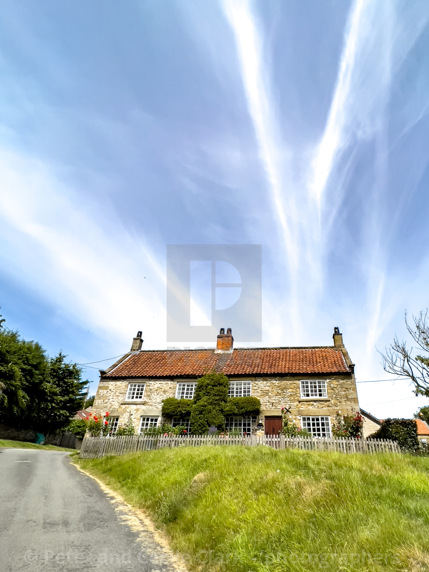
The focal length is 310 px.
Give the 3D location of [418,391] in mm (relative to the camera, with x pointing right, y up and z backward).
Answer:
(11591, -5996, -17797)

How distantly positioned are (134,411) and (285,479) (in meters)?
19.6

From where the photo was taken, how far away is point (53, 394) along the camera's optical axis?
3678 centimetres

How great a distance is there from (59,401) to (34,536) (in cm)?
3553

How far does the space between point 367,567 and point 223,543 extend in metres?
2.39

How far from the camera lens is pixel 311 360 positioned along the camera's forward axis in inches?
955

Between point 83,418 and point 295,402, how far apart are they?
59.0 ft

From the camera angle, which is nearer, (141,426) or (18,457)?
(18,457)

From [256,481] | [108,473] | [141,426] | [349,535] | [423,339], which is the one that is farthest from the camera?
[141,426]

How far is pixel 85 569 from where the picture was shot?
4.78 m

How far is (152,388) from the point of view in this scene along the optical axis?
24953 mm

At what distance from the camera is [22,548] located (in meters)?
5.30

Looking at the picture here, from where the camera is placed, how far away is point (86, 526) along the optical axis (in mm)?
6707

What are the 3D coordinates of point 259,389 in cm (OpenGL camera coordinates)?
(327, -754, -2280)

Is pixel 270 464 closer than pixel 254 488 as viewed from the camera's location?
No

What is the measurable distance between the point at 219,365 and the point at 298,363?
6327 millimetres

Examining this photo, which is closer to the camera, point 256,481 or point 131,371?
point 256,481

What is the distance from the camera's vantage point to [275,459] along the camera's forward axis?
919cm

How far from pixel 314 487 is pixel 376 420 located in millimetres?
31021

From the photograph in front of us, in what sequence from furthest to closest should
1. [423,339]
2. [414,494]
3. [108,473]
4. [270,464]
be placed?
[423,339] > [108,473] > [270,464] > [414,494]

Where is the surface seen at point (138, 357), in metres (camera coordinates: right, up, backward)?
(-7.16, -6.71, -29.53)

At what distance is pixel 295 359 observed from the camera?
25.0m

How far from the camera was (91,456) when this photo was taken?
61.9 ft
